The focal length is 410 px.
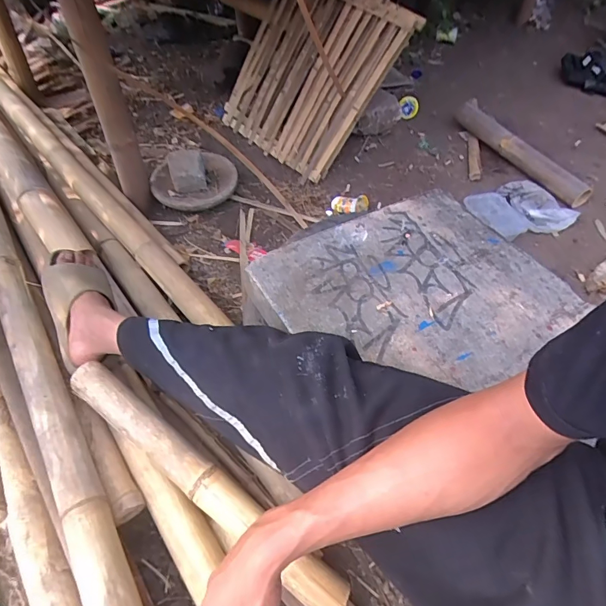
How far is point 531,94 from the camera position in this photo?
4.948 feet

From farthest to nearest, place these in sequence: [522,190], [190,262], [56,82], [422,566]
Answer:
[56,82], [522,190], [190,262], [422,566]

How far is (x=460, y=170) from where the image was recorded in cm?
130.6

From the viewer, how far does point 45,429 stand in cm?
61.3

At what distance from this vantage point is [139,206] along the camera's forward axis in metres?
1.155

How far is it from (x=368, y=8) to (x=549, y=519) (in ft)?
4.081

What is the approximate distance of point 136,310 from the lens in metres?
0.892

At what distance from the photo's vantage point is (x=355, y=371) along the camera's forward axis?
18.03 inches

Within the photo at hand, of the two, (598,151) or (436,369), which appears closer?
(436,369)

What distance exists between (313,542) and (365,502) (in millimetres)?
58

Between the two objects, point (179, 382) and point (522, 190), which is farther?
point (522, 190)

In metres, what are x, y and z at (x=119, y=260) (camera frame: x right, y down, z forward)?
(-0.440, -0.101, 0.977)

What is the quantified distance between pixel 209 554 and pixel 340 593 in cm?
18.5

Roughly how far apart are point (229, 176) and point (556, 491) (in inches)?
43.22

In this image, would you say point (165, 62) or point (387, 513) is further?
point (165, 62)

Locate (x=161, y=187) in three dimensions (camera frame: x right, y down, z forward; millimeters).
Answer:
(-408, -333, 1175)

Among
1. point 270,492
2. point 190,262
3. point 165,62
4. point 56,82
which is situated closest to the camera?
point 270,492

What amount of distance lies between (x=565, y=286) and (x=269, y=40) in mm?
1168

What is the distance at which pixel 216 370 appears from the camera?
22.04 inches

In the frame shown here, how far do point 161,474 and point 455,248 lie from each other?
604 millimetres

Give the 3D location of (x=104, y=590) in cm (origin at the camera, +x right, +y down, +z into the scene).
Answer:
(-23.9, 34.7, 49.2)

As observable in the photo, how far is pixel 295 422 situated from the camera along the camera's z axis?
0.446 meters

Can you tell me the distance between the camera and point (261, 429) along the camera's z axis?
516mm
